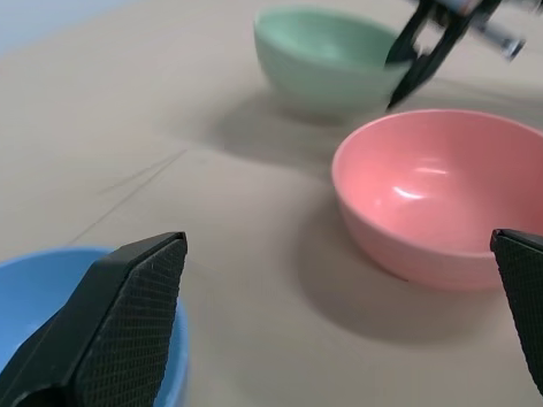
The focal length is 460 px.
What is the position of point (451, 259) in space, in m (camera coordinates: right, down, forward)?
(0.081, 0.025, 0.199)

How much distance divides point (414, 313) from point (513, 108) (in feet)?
0.881

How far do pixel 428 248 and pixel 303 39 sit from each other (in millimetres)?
259

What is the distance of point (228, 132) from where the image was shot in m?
0.404

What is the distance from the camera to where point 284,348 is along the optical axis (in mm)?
230

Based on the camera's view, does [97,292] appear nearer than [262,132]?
Yes

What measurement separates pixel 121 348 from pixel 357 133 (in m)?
0.231

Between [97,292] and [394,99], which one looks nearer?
[97,292]

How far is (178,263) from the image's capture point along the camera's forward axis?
0.328 feet

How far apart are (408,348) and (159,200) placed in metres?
0.204

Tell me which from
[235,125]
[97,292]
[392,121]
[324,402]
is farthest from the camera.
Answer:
[235,125]

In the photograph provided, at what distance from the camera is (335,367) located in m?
0.219

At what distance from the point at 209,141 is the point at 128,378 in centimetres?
33.6

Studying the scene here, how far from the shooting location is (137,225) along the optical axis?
0.316m

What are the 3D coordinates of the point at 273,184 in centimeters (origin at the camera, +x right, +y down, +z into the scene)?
(0.2, -1.4, 33.7)

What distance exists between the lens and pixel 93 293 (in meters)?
0.070

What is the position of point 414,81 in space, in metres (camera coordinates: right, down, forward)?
(0.104, -0.089, 0.325)

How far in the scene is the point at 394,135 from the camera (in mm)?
294

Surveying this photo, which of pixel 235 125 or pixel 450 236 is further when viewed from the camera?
pixel 235 125

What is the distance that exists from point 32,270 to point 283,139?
22.1 cm

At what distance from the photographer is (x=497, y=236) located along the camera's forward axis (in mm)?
99

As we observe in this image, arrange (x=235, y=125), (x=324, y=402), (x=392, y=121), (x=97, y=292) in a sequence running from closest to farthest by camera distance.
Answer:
(x=97, y=292) → (x=324, y=402) → (x=392, y=121) → (x=235, y=125)

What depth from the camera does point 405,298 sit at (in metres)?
0.241
